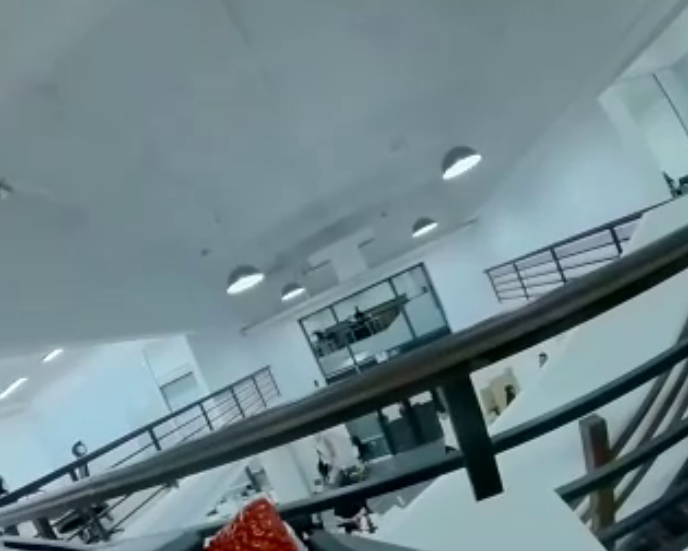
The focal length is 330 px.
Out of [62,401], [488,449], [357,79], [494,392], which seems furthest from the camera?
[494,392]

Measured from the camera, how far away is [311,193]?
557.3 cm

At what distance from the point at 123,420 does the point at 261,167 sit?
5.23 meters

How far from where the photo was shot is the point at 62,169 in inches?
99.31

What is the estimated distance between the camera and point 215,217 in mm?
4763

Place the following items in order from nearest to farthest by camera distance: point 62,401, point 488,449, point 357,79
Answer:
point 488,449
point 357,79
point 62,401

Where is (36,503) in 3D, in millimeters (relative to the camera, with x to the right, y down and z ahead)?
(-913, 636, 549)

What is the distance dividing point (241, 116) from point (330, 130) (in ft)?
4.30

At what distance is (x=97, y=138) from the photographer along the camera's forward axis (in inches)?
101.89

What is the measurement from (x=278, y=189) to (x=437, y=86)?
8.626 ft

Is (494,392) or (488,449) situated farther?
(494,392)

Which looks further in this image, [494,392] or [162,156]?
[494,392]

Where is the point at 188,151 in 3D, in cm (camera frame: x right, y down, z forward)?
(-164.5, -146.1, 350.6)

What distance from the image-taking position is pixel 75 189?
2794 mm

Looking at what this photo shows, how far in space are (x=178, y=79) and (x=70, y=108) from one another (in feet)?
3.12

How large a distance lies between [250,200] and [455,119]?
3409mm

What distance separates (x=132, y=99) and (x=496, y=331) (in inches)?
130.47

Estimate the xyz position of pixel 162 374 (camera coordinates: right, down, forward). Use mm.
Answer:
(-3353, 1735, 5323)

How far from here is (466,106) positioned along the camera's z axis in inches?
201.28

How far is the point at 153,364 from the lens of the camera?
5.35 meters

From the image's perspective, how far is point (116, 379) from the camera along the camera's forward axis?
17.101 ft

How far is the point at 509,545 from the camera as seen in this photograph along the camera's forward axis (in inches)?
13.63

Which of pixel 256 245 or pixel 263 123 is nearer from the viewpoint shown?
pixel 263 123
